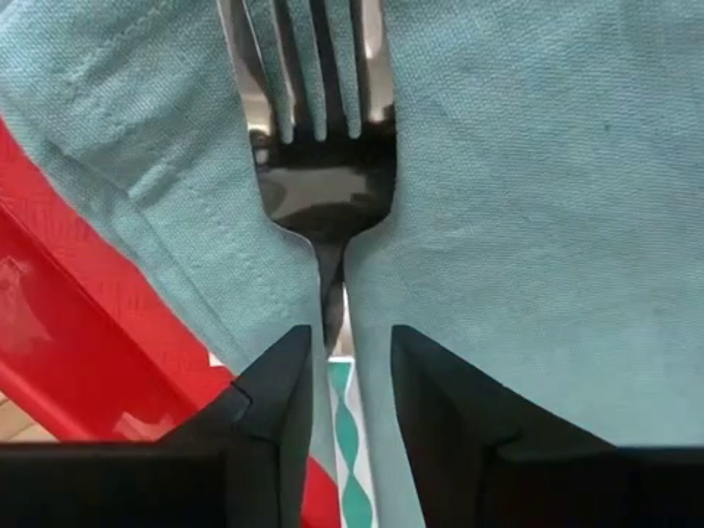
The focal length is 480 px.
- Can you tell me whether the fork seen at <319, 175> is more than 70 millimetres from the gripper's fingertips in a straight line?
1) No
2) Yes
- 1
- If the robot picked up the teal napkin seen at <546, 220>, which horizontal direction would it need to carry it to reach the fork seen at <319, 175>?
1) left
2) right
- 1
